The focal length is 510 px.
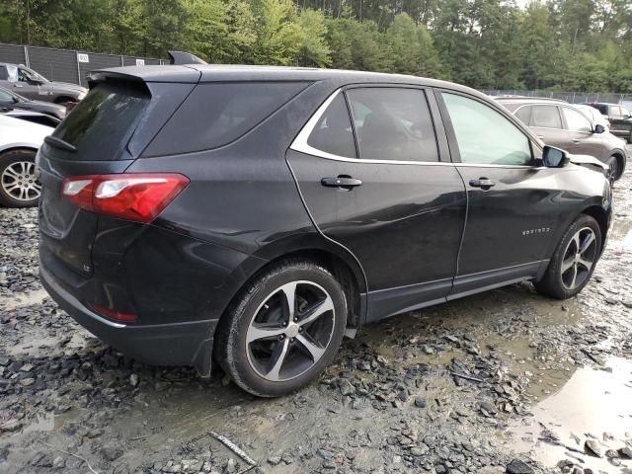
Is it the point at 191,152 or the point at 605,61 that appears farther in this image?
the point at 605,61

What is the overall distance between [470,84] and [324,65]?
1420 inches

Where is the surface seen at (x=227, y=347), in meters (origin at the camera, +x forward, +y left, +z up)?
(2.50, 0.44, -0.54)

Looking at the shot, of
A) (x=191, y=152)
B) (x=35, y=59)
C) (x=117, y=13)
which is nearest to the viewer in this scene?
(x=191, y=152)

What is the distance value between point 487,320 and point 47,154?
10.5ft

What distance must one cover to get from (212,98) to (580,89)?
77140 mm

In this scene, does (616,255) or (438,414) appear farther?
(616,255)

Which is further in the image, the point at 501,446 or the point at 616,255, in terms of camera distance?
the point at 616,255

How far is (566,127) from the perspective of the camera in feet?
31.4

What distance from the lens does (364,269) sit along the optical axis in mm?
2861

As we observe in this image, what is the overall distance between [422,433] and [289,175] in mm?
1463

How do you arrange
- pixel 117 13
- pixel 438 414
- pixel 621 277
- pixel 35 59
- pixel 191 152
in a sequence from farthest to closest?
pixel 117 13 > pixel 35 59 > pixel 621 277 > pixel 438 414 > pixel 191 152

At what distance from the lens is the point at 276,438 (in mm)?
2467

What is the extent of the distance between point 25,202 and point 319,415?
208 inches

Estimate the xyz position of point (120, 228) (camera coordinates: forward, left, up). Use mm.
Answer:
(2186, 842, 36)

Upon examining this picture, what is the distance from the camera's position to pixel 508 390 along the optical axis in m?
2.99

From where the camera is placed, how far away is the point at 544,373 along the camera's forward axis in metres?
3.22

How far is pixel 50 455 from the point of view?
7.42ft

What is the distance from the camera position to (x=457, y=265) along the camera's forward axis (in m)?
3.35

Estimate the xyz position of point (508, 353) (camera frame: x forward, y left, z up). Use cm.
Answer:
(345, -131, -79)

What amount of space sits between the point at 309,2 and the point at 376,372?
85543mm

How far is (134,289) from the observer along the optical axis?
2.24m

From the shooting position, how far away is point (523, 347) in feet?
11.6
